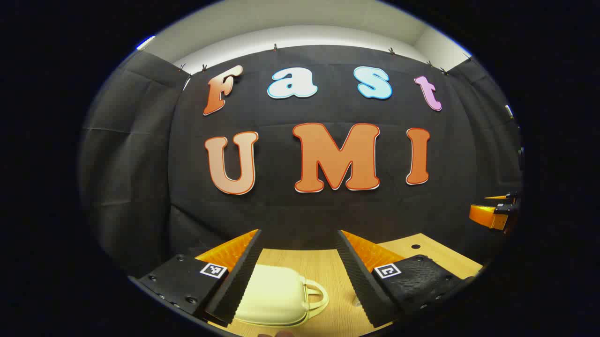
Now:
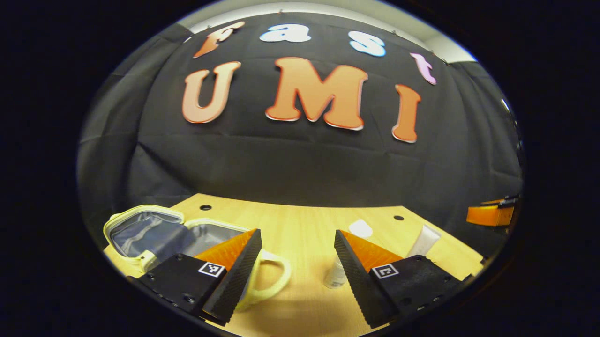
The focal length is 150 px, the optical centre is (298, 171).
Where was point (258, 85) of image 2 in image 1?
[282, 160]
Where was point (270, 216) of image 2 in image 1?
[307, 261]
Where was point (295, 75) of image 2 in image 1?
[314, 145]
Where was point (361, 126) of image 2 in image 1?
[378, 185]
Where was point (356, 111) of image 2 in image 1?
[372, 172]
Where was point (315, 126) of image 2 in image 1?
[338, 192]
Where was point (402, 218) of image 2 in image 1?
[419, 246]
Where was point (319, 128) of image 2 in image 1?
[342, 192]
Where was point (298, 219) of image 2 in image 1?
[332, 262]
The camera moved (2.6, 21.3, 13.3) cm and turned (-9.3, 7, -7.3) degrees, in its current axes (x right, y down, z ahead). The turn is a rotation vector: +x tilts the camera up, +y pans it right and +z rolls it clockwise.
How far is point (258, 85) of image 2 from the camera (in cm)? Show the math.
In image 1: (282, 160)
Lens distortion: too large to triangulate
Depth by eye ≈ 48.2 cm
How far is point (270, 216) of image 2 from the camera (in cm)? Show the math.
In image 1: (307, 261)
Lens distortion: too large to triangulate
Depth by eye ≈ 58.9 cm
